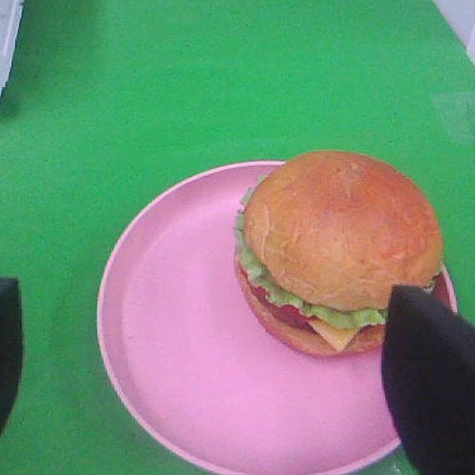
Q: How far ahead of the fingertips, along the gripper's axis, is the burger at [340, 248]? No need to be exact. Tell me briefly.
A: Roughly 0.17 metres ahead of the tips.
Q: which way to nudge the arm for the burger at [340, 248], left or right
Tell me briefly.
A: Right.
